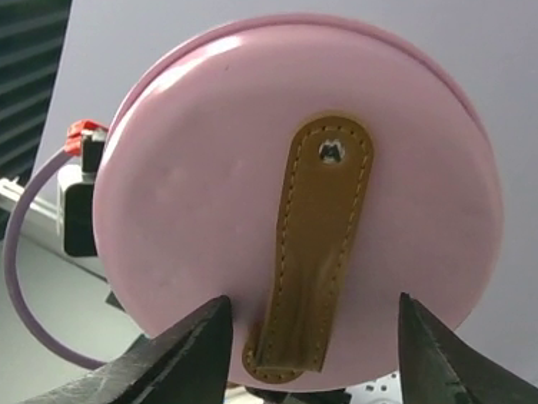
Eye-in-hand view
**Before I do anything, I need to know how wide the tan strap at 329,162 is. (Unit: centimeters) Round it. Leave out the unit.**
2

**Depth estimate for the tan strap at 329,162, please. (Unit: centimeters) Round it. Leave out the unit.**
12

